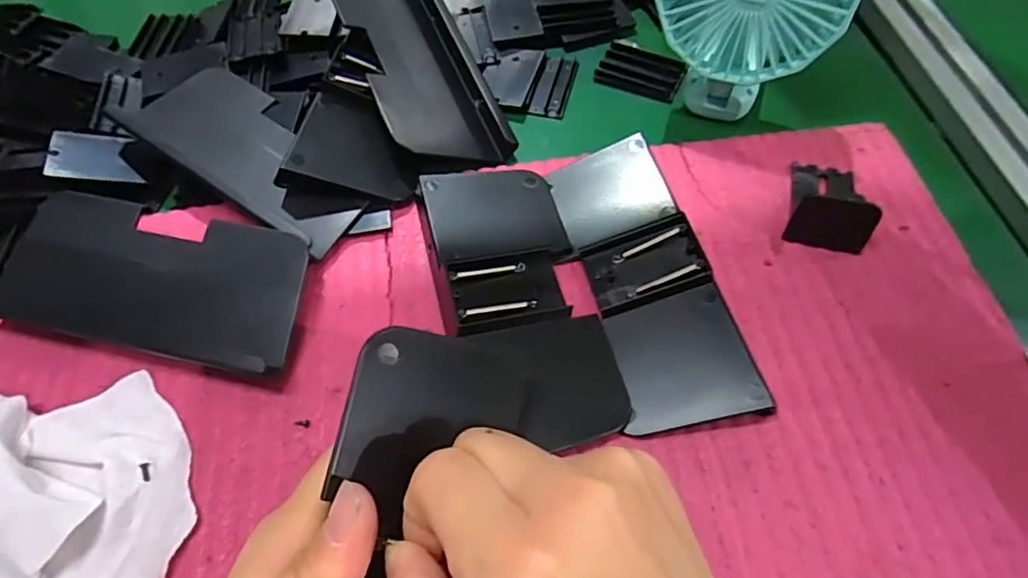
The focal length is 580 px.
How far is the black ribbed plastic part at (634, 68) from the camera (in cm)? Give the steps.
Opposite edges: (600, 60), (680, 86)
Real size: about 5.7 cm
Size in the image = sqrt((680 - 600)^2 + (86 - 60)^2) = 84 px
Depth = focal length * real size / size in the image = 580 * 5.7 / 84 = 39.4 cm
